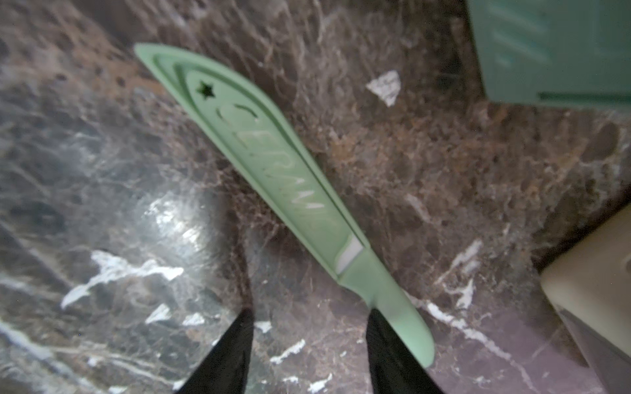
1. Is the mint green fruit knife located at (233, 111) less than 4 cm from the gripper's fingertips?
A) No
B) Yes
A)
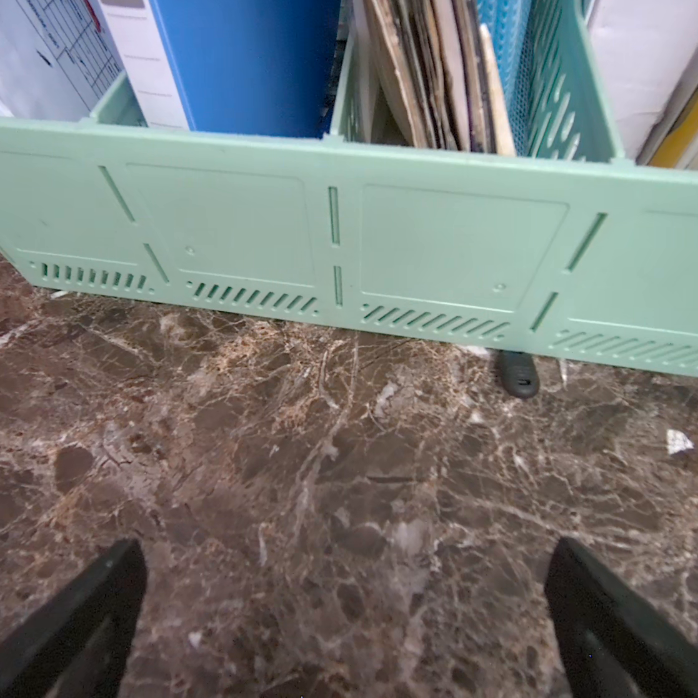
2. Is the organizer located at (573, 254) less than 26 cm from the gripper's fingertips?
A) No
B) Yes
B)
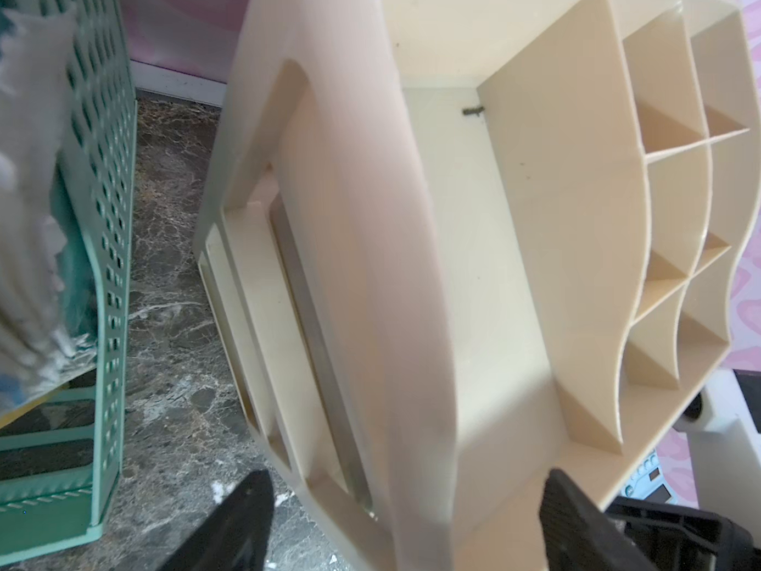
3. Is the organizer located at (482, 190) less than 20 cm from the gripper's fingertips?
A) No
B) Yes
B)
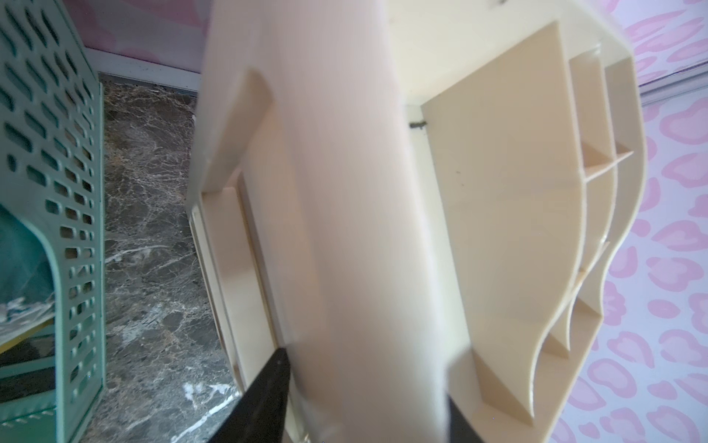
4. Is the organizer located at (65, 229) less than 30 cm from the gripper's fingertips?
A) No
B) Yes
B)
